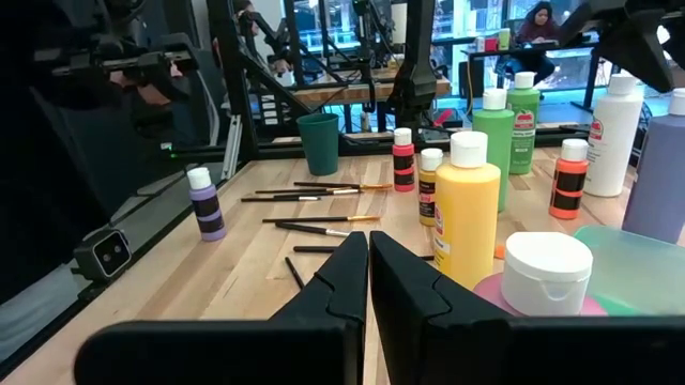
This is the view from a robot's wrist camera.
does the tool need to go right to center on the tall yellow bottle at 467,178
(A) Yes
(B) No
(A)
would 0.08 m of forward travel leave the gripper short of the tall yellow bottle at 467,178
(A) No
(B) Yes
(B)
